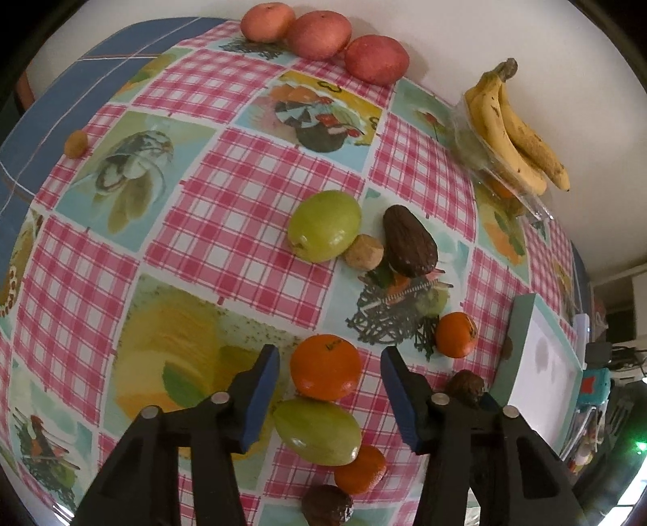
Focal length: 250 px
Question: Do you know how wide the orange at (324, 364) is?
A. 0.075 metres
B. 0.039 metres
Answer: B

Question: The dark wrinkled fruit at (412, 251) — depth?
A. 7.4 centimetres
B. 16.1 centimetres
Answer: B

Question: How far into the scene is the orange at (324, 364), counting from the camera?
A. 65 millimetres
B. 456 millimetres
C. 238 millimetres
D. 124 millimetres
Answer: D

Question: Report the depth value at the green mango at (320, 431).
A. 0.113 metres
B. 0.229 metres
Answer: A

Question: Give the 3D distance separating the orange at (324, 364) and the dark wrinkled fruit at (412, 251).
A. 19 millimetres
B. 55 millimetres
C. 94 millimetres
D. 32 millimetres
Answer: C

